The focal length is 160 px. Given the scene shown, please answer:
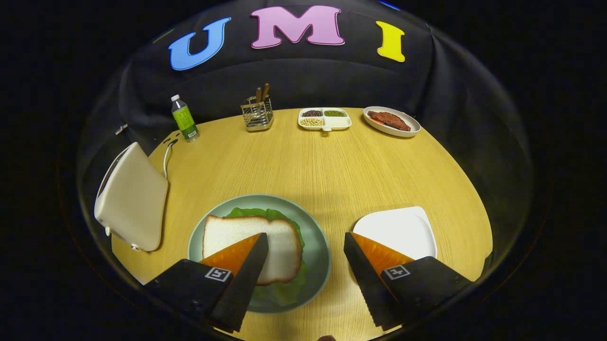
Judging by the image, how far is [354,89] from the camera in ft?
1.72

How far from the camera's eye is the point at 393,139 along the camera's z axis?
0.38 m

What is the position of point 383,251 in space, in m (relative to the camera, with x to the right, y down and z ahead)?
(0.060, 0.068, 0.099)

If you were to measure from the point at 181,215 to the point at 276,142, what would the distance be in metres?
0.30

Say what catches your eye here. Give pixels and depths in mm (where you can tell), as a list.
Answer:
- leafy greens (280, 291)
- light wooden table (332, 166): 310 mm
- bread slice (244, 233): 177 mm

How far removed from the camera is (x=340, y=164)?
0.31 m

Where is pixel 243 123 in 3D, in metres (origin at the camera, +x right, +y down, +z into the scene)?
(-0.227, -0.217, 0.489)

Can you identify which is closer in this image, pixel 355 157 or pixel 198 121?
pixel 355 157

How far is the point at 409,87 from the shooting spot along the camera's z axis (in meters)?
0.49

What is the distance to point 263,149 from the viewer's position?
364mm

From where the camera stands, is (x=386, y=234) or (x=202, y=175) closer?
(x=386, y=234)

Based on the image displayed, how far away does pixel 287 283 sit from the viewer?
0.448 ft

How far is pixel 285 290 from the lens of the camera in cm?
13.1

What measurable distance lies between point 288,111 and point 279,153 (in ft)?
0.90

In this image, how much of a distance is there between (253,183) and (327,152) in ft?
0.57

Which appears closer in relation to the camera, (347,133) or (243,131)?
(347,133)

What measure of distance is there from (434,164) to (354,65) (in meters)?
0.50

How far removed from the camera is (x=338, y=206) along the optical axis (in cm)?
24.3
